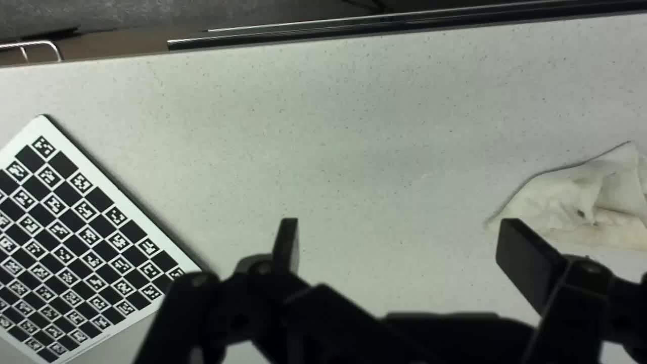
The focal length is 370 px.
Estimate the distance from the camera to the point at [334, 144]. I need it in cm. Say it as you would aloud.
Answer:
Forty-six centimetres
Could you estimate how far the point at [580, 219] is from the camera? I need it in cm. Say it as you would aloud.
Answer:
Forty-four centimetres
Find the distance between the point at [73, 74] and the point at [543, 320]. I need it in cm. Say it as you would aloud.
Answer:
Fifty-two centimetres
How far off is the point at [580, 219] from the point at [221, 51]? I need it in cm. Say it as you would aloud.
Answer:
Forty-six centimetres
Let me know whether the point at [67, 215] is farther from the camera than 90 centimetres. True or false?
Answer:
False
